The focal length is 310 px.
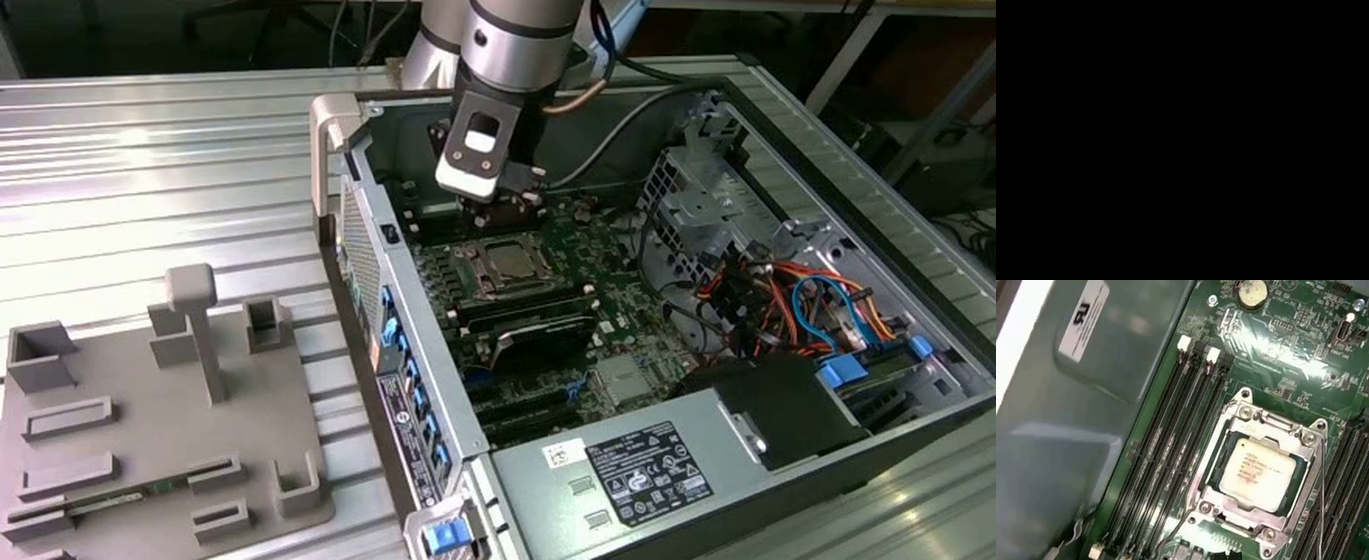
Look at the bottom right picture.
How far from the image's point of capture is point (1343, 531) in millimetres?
197

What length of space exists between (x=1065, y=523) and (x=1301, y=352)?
7.48 inches

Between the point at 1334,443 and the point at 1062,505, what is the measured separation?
0.176 metres

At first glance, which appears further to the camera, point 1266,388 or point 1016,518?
point 1266,388

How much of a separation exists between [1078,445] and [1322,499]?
6.10 inches

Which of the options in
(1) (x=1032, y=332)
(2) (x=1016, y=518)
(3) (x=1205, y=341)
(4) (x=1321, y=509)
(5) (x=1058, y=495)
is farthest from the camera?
(3) (x=1205, y=341)

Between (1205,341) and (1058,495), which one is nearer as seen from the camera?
(1058,495)

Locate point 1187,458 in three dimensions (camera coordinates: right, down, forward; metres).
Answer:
(0.004, 0.026, 0.214)

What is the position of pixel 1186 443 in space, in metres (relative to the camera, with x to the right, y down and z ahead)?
(0.003, 0.016, 0.215)

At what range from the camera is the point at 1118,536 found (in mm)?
210

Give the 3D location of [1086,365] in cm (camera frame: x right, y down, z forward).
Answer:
(-3.8, -2.2, 12.9)

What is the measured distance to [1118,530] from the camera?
0.692 ft

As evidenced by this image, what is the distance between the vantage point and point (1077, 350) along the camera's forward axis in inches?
4.60

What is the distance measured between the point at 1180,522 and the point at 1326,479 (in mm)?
103

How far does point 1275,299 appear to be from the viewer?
22.0 centimetres

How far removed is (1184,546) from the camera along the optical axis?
0.203 m

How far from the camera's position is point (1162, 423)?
0.217 meters

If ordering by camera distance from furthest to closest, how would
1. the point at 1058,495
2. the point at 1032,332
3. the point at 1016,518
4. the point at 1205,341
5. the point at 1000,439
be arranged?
the point at 1205,341 → the point at 1058,495 → the point at 1016,518 → the point at 1000,439 → the point at 1032,332

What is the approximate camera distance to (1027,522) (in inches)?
5.40

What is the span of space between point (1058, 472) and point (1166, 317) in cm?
11.6

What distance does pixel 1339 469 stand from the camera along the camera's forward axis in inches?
7.91

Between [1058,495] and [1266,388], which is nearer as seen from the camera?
[1058,495]

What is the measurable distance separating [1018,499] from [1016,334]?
7.6 cm
